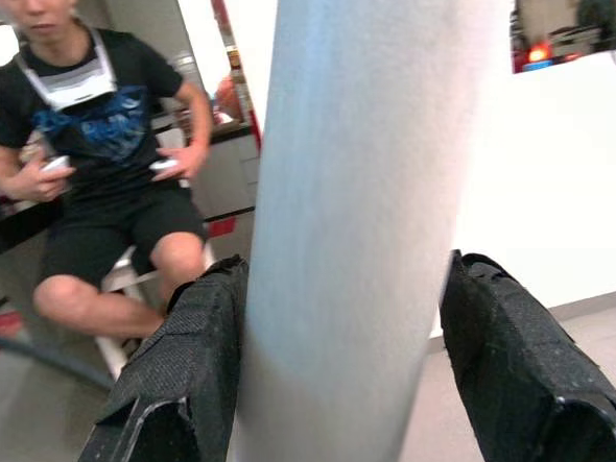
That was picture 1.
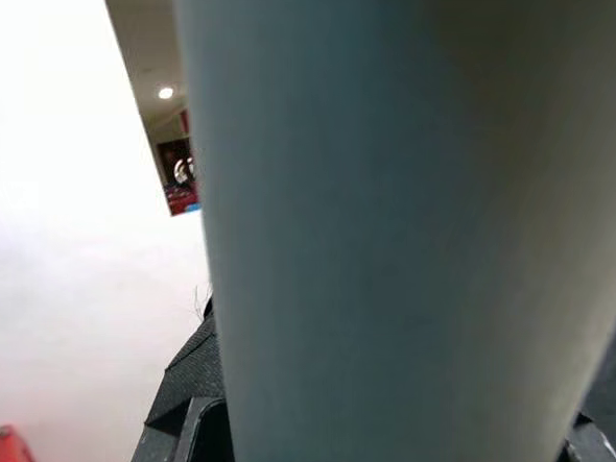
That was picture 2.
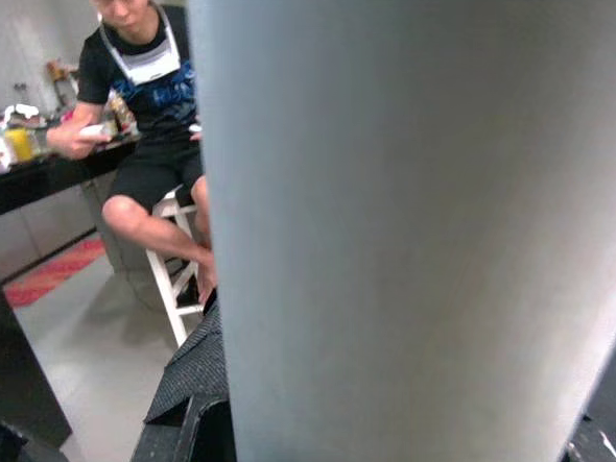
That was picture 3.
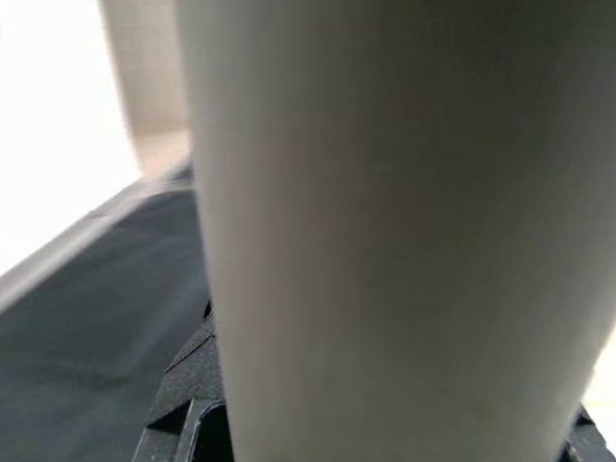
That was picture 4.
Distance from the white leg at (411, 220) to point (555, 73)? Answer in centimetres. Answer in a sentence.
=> A straight line from point (555, 73) to the white leg at (411, 220) would be 1.8 centimetres long.
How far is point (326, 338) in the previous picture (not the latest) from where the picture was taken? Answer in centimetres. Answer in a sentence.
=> Point (326, 338) in the previous picture (not the latest) sits 5.0 centimetres from the camera.
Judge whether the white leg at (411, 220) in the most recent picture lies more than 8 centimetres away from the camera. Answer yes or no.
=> no
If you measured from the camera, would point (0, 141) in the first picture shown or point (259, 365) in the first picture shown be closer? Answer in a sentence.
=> Of point (0, 141) in the first picture shown and point (259, 365) in the first picture shown, the lower depth value goes to point (259, 365) in the first picture shown.
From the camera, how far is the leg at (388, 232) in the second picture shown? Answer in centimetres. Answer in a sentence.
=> The leg at (388, 232) in the second picture shown lies at roughly 4.2 centimetres from the camera.
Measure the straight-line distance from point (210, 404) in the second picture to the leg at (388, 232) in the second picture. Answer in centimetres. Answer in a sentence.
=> The distance of point (210, 404) in the second picture from the leg at (388, 232) in the second picture is about 4.3 centimetres.
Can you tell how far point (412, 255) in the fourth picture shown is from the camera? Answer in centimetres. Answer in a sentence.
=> The z-distance from the camera to point (412, 255) in the fourth picture shown is 4.3 centimetres.
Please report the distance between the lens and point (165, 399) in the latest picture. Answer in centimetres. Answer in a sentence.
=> The scene depth at point (165, 399) in the latest picture is 6.5 centimetres.
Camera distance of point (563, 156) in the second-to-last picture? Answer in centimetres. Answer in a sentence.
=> Point (563, 156) in the second-to-last picture is at a depth of 3.9 centimetres.
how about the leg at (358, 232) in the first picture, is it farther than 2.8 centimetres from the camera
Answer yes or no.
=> yes
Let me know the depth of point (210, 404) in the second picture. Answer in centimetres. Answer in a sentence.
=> The depth of point (210, 404) in the second picture is 6.6 centimetres.
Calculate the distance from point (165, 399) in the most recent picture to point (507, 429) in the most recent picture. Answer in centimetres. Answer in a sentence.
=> The distance from point (165, 399) in the most recent picture to point (507, 429) in the most recent picture is 4.9 centimetres.
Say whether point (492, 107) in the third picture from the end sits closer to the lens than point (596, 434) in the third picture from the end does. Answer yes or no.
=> yes
